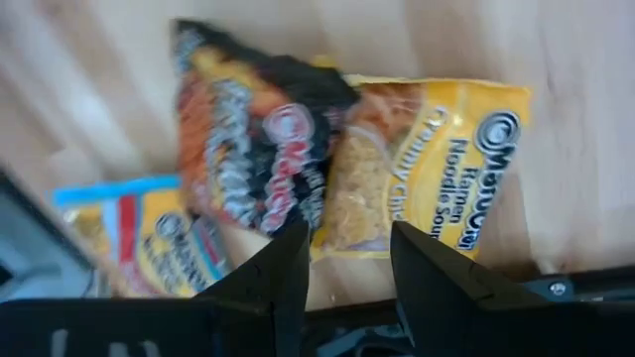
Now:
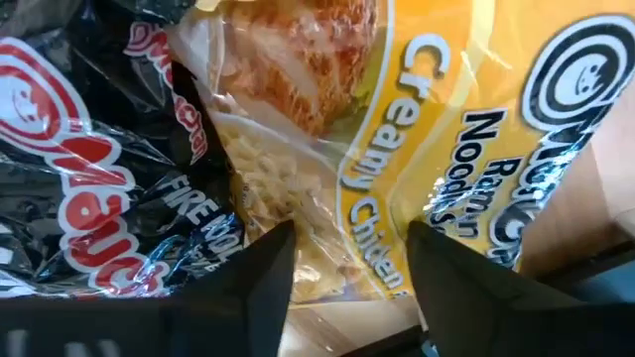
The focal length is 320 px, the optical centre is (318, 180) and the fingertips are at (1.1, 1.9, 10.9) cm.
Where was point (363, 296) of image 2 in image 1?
[385, 247]
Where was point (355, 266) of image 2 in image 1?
[384, 224]
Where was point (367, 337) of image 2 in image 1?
[361, 296]
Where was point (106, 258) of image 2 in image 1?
[278, 190]
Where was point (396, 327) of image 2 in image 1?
[384, 294]
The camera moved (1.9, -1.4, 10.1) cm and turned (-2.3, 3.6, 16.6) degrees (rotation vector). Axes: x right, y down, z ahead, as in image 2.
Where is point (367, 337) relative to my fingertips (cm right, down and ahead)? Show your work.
Same point in image 1: (361, 296)
Lens distortion: small
Without the rotation = (361, 296) rotated by (2.3, -3.6, -16.6) degrees = (369, 267)
Parallax in y = 267 − 337 = -70 px
Pixels from centre = 267 − 180 = 87 px
Depth = (focal length × move down − pixels from centre × move ahead) ÷ parallax = (320 × (-1.4) − 87 × 10.1) ÷ (-70) = (-448 − 878.7) ÷ (-70) = -1326.7 ÷ (-70) = 19.0 cm
Right of the camera = (x − centre x) × depth ÷ focal length = (367 − 318) × 19.0 ÷ 320 = 2.9 cm
Down from the camera = (y − centre y) × depth ÷ focal length = (337 − 180) × 19.0 ÷ 320 = 9.3 cm
Offset = (right, down, depth) − fingertips = (2.9, 9.3, 19.0) − (1.1, 1.9, 10.9) = (1.8, 7.4, 8.1) cm
Between the fingers? no
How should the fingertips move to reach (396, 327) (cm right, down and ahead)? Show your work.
Same point in image 1: (384, 294)
Lens distortion: small
Without the rotation = (384, 294) rotated by (2.3, -3.6, -16.6) degrees = (390, 258)
Parallax in y = 258 − 327 = -69 px
Pixels from centre = 258 − 180 = 78 px
Depth = (focal length × move down − pixels from centre × move ahead) ÷ parallax = (320 × (-1.4) − 78 × 10.1) ÷ (-69) = (-448 − 787.8) ÷ (-69) = -1235.8 ÷ (-69) = 17.9 cm
Right of the camera = (x − centre x) × depth ÷ focal length = (396 − 318) × 17.9 ÷ 320 = 4.4 cm
Down from the camera = (y − centre y) × depth ÷ focal length = (327 − 180) × 17.9 ÷ 320 = 8.2 cm
Offset = (right, down, depth) − fingertips = (4.4, 8.2, 17.9) − (1.1, 1.9, 10.9) = (3.3, 6.3, 7.0) cm
Between the fingers? no
